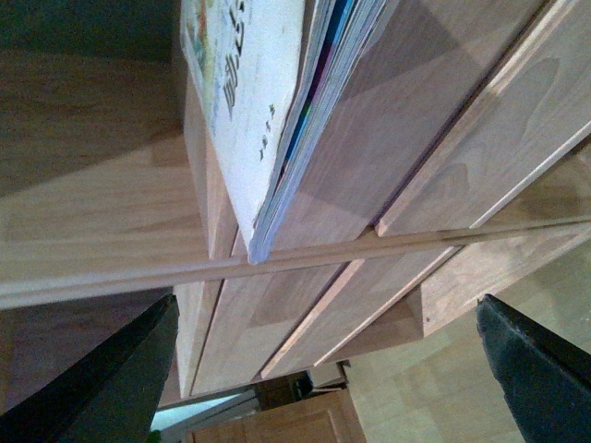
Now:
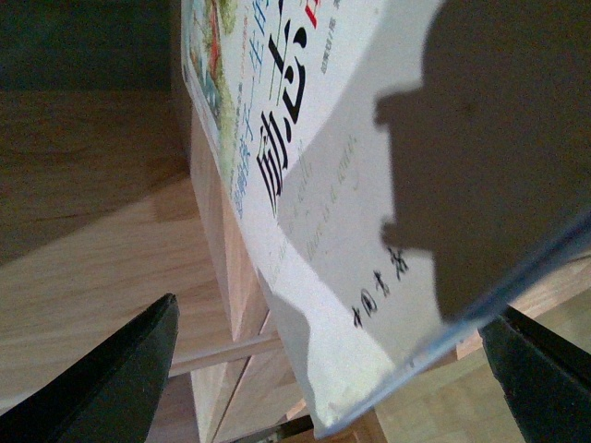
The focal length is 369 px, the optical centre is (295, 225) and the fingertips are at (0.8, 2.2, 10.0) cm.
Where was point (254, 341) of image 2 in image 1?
[226, 262]
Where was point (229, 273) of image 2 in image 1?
[208, 202]
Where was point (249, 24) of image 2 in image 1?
[221, 0]
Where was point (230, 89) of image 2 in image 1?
[210, 44]
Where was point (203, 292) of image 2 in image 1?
[188, 221]
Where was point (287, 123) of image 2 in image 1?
[237, 58]
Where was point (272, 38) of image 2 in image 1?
[231, 8]
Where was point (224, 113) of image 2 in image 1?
[207, 63]
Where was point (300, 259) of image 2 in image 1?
[241, 138]
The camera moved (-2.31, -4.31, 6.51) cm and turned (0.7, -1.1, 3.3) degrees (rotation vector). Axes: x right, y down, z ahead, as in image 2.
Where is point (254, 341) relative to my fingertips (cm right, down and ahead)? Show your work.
In image 1: (226, 262)
Lens distortion: small
Corrected for the turn = (226, 262) rotated by (-0.7, 1.1, -3.3) degrees = (236, 270)
Disparity in y = 270 - 341 = -71 px
Pixels from centre = 270 - 225 = 45 px
Depth = (focal length * move down - pixels from centre * move ahead) / disparity = (369 * (-4.31) - 45 * 6.51) / (-71) = (-1590.39 - 292.95) / (-71) = -1883.34 / (-71) = 26.5 cm
Right of the camera = (x - centre x) * depth / focal length = (254 - 295) * 26.5 / 369 = -2.9 cm
Down from the camera = (y - centre y) * depth / focal length = (341 - 225) * 26.5 / 369 = 8.3 cm
Offset = (right, down, depth) - fingertips = (-2.9, 8.3, 26.5) - (0.8, 2.2, 10.0) = (-3.7, 6.1, 16.5) cm
Is that point where the fingertips would close? no
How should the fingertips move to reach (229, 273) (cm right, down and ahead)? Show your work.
In image 1: (208, 202)
Lens distortion: small
Corrected for the turn = (208, 202) rotated by (-0.7, 1.1, -3.3) degrees = (214, 211)
Disparity in y = 211 - 273 = -62 px
Pixels from centre = 211 - 225 = -14 px
Depth = (focal length * move down - pixels from centre * move ahead) / disparity = (369 * (-4.31) - (-14) * 6.51) / (-62) = (-1590.39 - (-91.14)) / (-62) = -1499.25 / (-62) = 24.2 cm
Right of the camera = (x - centre x) * depth / focal length = (229 - 295) * 24.2 / 369 = -4.3 cm
Down from the camera = (y - centre y) * depth / focal length = (273 - 225) * 24.2 / 369 = 3.1 cm
Offset = (right, down, depth) - fingertips = (-4.3, 3.1, 24.2) - (0.8, 2.2, 10.0) = (-5.1, 0.9, 14.2) cm
Is that point where the fingertips would close? no
